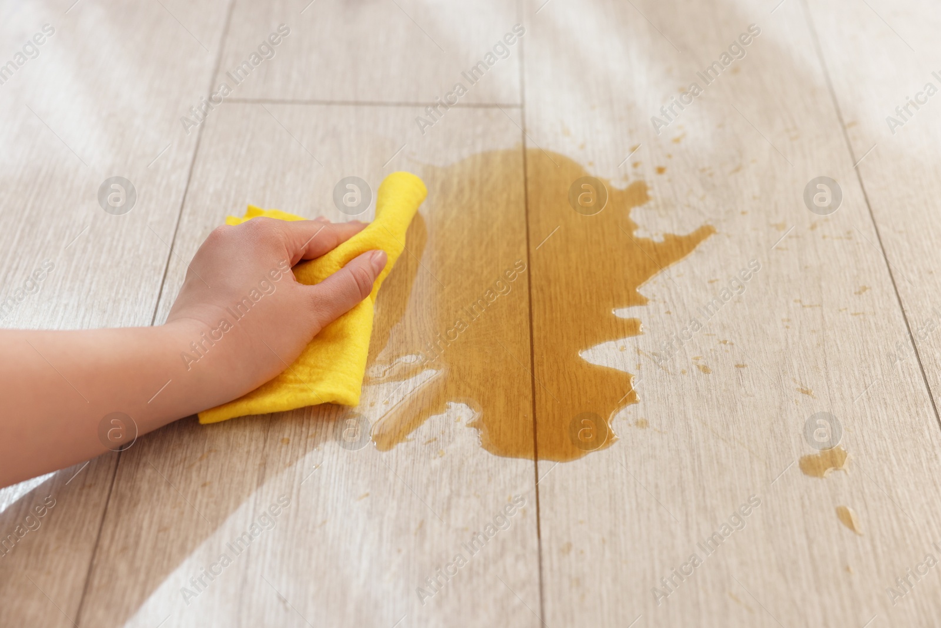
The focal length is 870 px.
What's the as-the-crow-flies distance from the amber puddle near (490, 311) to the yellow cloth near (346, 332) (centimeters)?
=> about 9.6 cm
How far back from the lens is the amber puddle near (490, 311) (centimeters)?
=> about 56.0 cm
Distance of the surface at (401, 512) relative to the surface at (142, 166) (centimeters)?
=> about 32.9 cm
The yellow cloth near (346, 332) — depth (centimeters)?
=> about 52.2 cm
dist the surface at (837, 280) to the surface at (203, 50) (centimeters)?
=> about 51.6 cm
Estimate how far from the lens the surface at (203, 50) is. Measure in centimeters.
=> about 70.8 cm
